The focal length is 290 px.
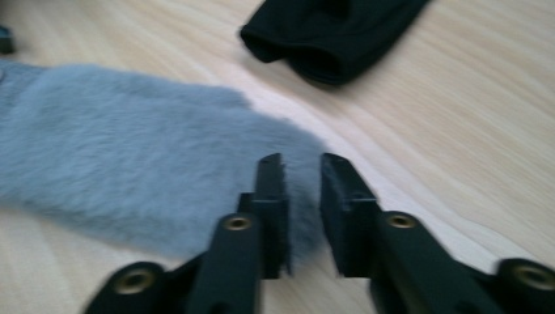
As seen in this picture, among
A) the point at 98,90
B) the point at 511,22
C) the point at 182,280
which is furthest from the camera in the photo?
the point at 511,22

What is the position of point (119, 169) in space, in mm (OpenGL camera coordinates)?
(-77, -6, -138)

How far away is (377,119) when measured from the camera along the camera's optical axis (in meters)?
0.170

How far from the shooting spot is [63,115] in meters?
0.162

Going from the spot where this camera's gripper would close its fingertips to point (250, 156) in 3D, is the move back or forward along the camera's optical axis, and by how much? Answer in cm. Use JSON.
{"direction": "forward", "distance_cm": 3.1}

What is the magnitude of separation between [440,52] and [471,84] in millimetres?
31

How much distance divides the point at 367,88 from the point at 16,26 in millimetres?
280

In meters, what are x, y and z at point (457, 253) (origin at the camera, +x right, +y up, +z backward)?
(0.086, -0.046, -0.135)

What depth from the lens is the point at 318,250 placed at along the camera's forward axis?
0.122m

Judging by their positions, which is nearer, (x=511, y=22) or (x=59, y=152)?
(x=59, y=152)

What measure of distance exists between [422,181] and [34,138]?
8.24 inches

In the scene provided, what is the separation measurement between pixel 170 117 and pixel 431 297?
151 millimetres

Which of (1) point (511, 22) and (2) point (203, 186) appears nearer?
(2) point (203, 186)

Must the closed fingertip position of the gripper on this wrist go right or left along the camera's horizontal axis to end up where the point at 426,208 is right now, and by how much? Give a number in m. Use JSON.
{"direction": "right", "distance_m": 0.067}

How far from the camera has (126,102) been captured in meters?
0.167

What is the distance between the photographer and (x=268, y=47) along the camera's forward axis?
0.187m

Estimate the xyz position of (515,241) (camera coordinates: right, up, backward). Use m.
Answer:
(0.115, -0.041, -0.136)

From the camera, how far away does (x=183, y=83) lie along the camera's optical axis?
0.190m

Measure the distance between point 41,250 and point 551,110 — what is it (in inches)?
11.56

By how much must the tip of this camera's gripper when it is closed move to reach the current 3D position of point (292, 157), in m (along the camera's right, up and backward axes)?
(-0.001, 0.006, -0.030)

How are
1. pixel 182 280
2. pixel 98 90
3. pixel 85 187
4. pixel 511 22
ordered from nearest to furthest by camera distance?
1. pixel 182 280
2. pixel 85 187
3. pixel 98 90
4. pixel 511 22

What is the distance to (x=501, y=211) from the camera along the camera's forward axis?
14.3 cm

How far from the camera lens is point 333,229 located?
8.3 centimetres

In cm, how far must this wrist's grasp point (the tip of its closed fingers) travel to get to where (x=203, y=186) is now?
4.9

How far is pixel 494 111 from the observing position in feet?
0.557

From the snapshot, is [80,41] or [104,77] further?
[80,41]

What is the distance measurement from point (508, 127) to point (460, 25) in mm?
88
